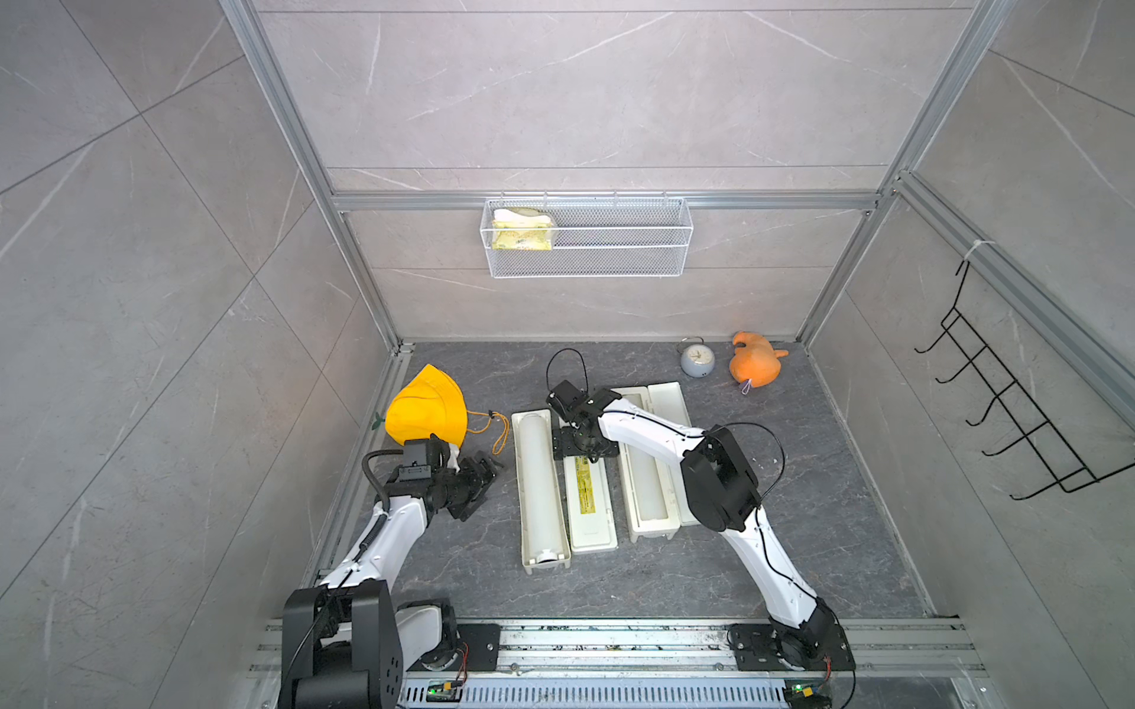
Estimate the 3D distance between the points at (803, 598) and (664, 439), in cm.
31.7
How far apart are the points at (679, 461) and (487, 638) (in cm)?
49.0
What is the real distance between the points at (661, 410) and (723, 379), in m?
0.256
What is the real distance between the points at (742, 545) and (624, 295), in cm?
71.9
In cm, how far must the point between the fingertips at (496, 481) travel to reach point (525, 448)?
10.4
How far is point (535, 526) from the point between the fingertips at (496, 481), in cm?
12.1
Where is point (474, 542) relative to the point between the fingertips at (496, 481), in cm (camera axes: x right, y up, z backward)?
-4.4, -12.3, 0.3
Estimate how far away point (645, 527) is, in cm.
81.8
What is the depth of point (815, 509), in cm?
91.9
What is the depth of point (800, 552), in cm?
86.0
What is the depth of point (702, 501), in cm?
59.4
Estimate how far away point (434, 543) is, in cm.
87.3
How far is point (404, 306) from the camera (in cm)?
118.5
